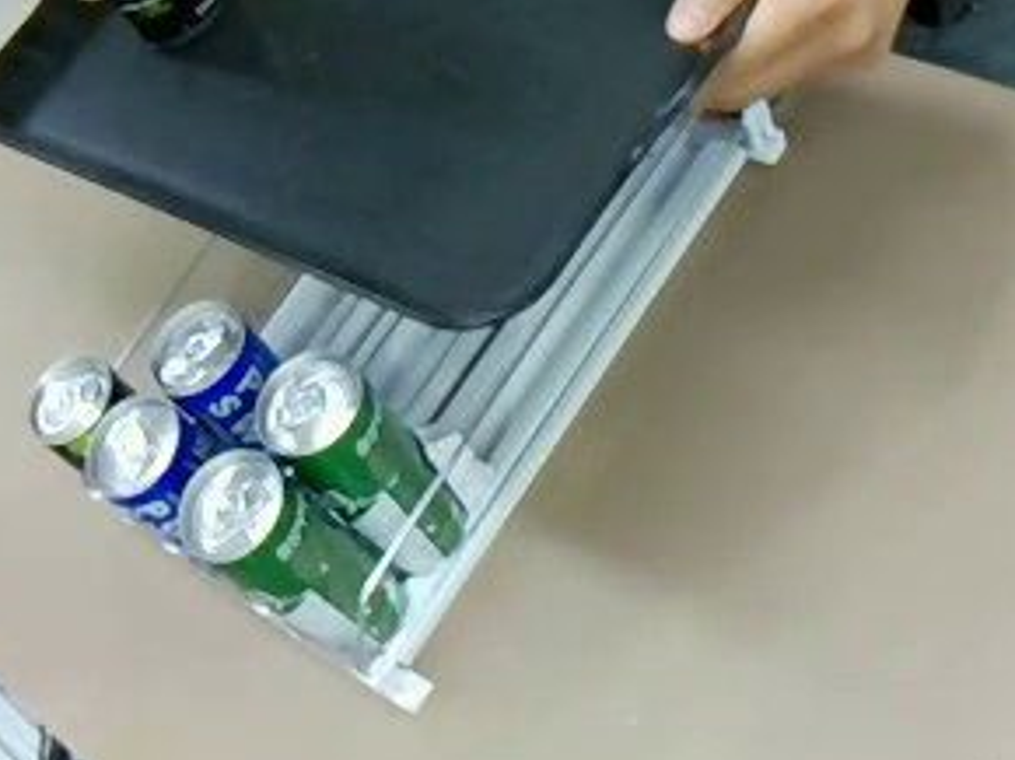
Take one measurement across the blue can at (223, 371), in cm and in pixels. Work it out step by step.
Real size ~ 4.7 cm
Opposite edges: (186, 409), (257, 337)
Size in pixels = sqrt((257 - 186)**2 + (409 - 337)**2) = 101 px
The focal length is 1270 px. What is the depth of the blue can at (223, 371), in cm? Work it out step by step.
Distance from the camera = focal length * real size / size in pixels = 1270 * 4.7 / 101 = 59.1 cm
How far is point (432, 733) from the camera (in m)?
0.60
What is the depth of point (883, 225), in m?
0.67
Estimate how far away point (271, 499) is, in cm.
51.2
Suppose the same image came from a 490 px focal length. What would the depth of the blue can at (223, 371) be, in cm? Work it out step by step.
Distance from the camera = focal length * real size / size in pixels = 490 * 4.7 / 101 = 22.8 cm
